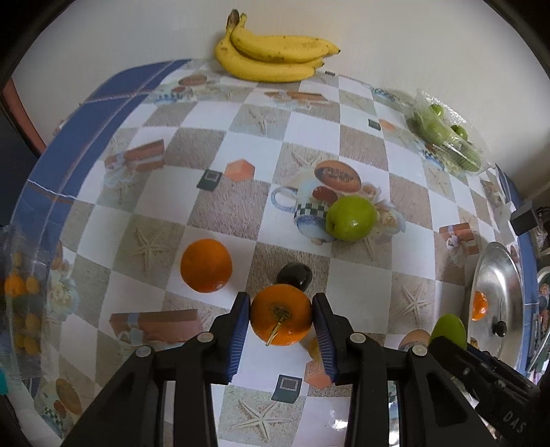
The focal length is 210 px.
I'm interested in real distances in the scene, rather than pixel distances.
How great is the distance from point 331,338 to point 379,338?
4.58 inches

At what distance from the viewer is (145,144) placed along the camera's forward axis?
20.2cm

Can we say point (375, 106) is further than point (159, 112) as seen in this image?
Yes

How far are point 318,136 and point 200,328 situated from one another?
235mm

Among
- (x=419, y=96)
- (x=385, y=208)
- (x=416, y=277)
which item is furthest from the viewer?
(x=419, y=96)

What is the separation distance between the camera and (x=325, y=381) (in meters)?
0.14

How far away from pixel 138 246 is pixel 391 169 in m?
0.29

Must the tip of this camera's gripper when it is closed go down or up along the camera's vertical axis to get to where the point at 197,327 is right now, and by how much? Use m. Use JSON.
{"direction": "down", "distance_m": 0.032}

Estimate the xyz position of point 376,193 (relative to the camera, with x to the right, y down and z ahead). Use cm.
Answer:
(10.8, -5.4, 21.0)

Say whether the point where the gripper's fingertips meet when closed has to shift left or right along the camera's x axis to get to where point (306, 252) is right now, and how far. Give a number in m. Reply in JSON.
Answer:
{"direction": "right", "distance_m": 0.024}

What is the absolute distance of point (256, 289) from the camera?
166 millimetres

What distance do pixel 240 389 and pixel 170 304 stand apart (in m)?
0.09

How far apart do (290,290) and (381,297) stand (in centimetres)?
10.5

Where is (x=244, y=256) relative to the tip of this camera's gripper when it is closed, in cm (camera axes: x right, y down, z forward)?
(-2.8, -2.3, 4.3)

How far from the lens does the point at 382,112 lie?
272 mm

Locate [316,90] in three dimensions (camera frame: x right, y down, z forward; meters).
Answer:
(0.060, -0.242, 0.270)

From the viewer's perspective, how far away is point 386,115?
272 mm

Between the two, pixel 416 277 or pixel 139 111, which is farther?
pixel 139 111

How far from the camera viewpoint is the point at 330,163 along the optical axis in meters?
0.21

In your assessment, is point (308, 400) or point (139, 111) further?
point (139, 111)

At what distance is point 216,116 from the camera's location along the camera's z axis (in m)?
0.22

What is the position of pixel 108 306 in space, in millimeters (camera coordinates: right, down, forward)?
(-158, 60, 141)

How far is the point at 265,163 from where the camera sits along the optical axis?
8.10 inches

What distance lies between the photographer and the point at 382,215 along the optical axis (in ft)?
0.66

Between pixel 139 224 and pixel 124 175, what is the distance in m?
0.07

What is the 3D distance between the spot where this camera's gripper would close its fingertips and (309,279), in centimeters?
3.4

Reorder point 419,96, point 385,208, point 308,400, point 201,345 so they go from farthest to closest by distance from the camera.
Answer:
1. point 419,96
2. point 385,208
3. point 308,400
4. point 201,345
